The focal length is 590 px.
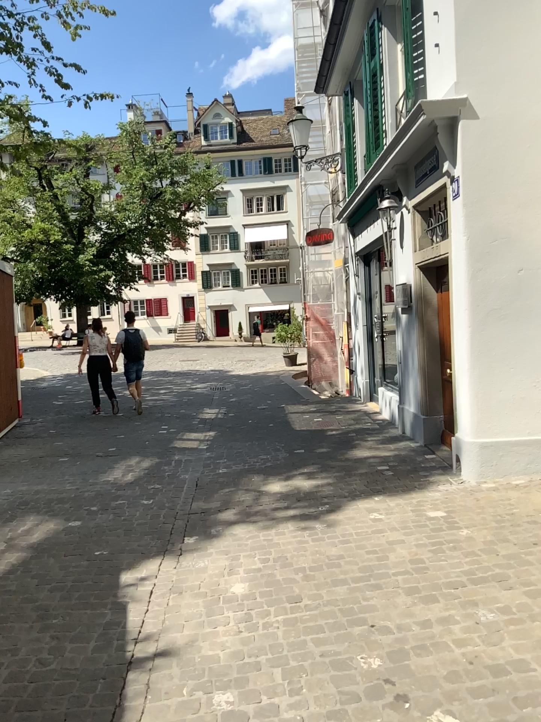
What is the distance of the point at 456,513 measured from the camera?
4.01 metres

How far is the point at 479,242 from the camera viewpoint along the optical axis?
4805 millimetres

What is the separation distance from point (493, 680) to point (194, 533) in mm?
2364

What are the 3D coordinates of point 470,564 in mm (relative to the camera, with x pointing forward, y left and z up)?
(3195, -1070, -1103)

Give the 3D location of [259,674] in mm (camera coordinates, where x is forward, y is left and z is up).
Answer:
(2416, 50, -1281)

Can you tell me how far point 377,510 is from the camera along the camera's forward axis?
422cm

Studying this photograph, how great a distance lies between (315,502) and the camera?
4574 millimetres

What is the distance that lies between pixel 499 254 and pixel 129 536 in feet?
11.7

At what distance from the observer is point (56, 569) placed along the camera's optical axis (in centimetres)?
360

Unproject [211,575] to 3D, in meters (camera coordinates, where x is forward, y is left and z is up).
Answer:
(3.42, 0.35, -1.25)

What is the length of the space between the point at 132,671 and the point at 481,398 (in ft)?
11.2

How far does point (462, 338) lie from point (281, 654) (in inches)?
124

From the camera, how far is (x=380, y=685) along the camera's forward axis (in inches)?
89.2

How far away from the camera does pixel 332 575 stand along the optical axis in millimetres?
3240

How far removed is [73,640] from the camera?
9.22ft

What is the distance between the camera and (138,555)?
3.81 meters
